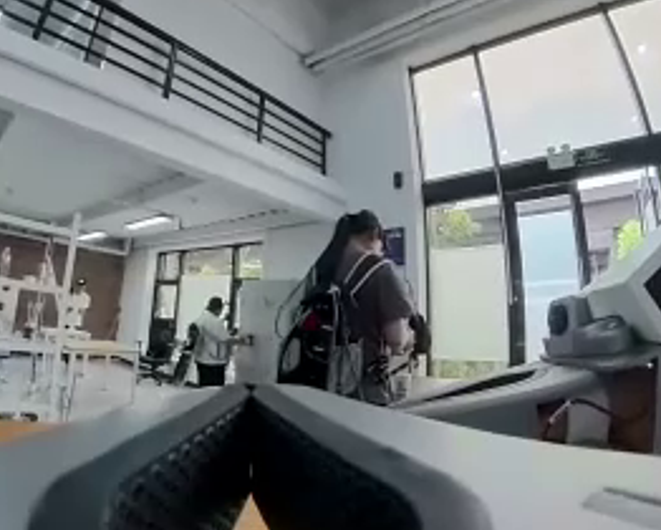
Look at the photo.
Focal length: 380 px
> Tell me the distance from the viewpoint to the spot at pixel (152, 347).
5.85 m
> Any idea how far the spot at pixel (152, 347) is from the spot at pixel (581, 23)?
7.60 m
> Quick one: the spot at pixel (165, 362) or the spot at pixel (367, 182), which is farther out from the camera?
the spot at pixel (165, 362)
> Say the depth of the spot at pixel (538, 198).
4.01 m
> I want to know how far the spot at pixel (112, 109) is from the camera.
2.40 m
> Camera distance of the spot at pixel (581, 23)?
3.79 m
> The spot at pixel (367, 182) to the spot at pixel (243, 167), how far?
1.85 m
